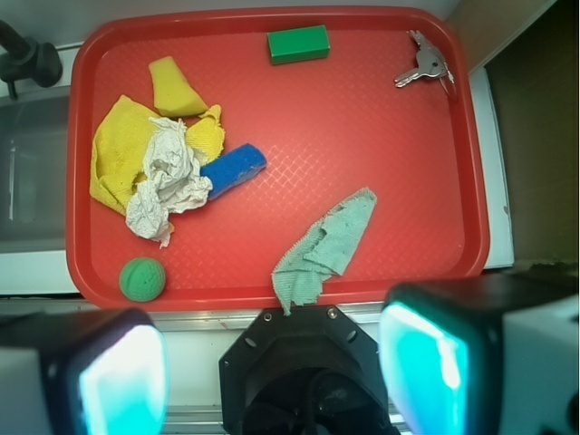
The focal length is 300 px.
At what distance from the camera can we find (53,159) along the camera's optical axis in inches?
12.37

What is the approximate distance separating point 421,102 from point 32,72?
17.01 inches

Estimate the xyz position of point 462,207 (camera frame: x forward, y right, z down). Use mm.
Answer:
(312, 201, -16)

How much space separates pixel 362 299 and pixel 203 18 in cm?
33.3

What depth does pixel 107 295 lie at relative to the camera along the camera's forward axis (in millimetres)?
287

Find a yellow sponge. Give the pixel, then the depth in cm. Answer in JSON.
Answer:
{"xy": [173, 86], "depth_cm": 29.6}

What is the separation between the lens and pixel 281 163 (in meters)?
0.312

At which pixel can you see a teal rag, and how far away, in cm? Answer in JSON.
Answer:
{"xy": [331, 246], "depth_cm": 28.9}

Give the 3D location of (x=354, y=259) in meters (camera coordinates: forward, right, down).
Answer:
(0.303, 0.081, 0.038)

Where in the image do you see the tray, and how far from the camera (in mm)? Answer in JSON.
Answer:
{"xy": [426, 181], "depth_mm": 315}

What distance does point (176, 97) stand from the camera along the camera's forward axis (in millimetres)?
295

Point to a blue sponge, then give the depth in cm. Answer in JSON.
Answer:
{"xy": [234, 167], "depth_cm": 29.6}

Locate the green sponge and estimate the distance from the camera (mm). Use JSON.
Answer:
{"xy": [298, 43], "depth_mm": 310}

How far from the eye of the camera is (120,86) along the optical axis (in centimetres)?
31.3

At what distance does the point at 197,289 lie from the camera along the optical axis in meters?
0.300

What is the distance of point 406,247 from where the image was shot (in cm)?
30.7

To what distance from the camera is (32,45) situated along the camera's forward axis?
0.292 m

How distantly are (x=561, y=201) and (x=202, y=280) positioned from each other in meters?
0.354

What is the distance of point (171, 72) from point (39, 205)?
204 millimetres

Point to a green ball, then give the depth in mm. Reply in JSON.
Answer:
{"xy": [141, 278], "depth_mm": 273}
